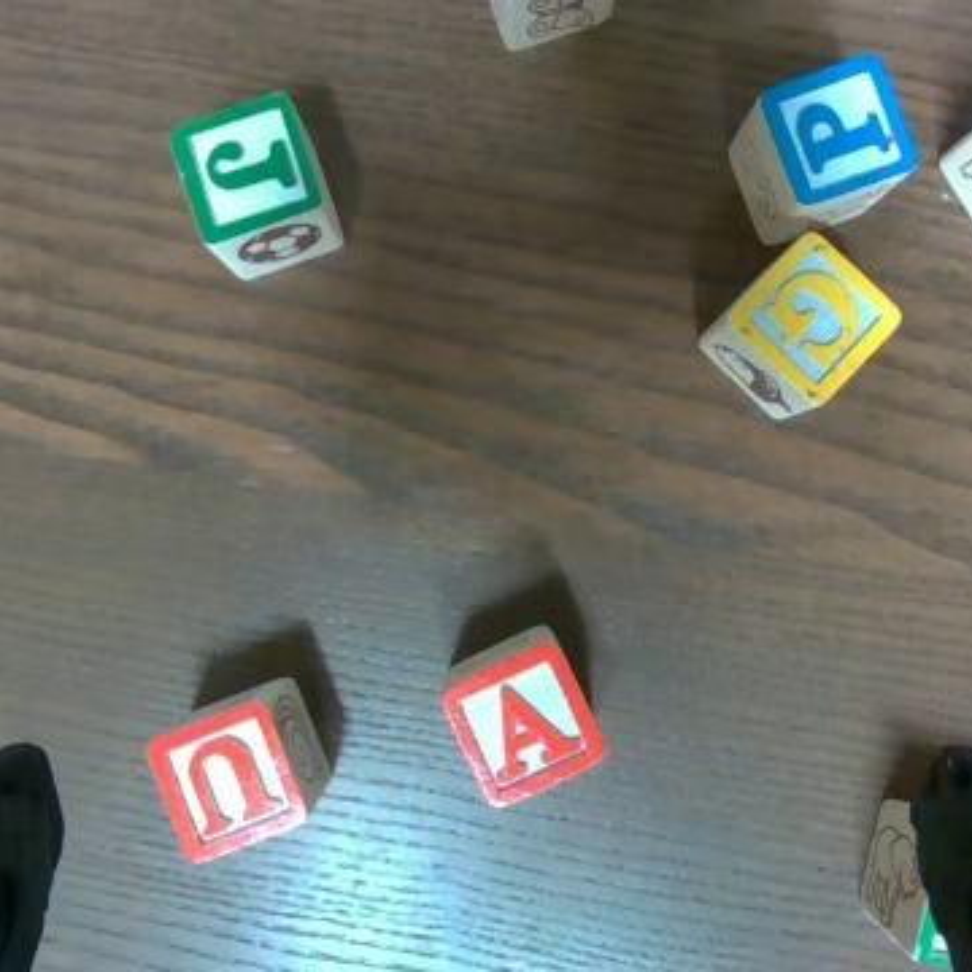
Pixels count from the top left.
the wooden cube at (241, 765) - width - 0.04 m
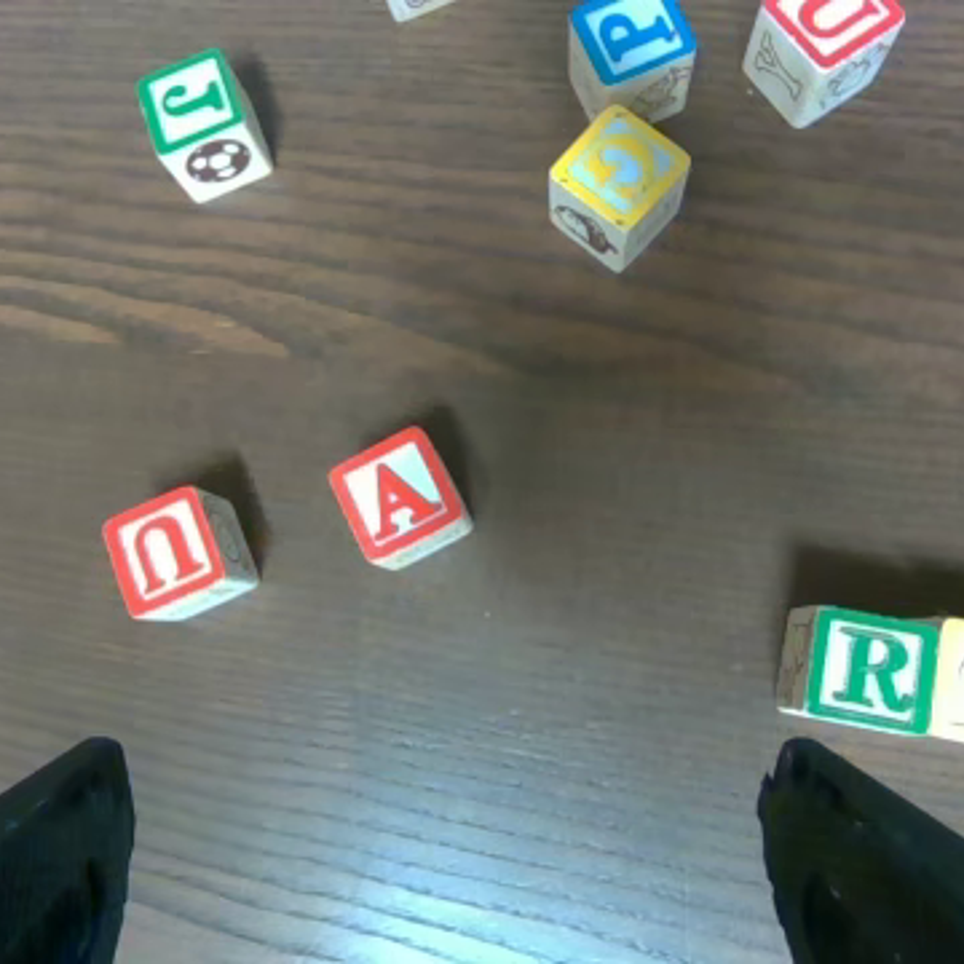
the cube at (204, 132) - width - 0.03 m
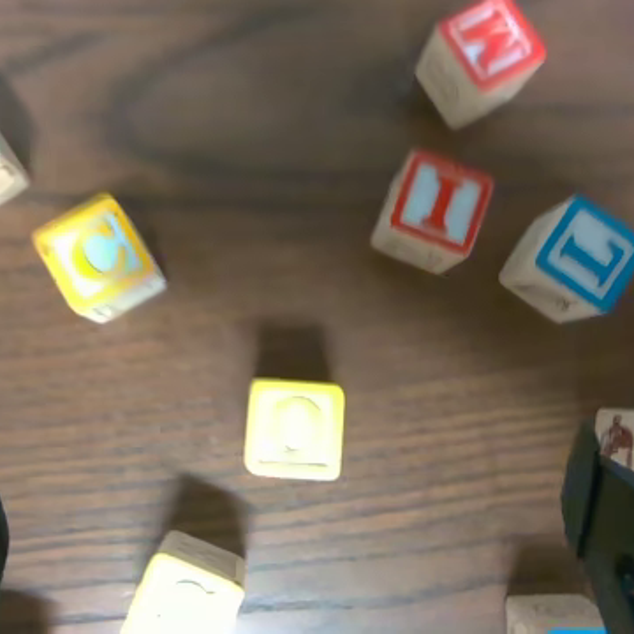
the yellow cube at (293, 434) - width - 0.03 m
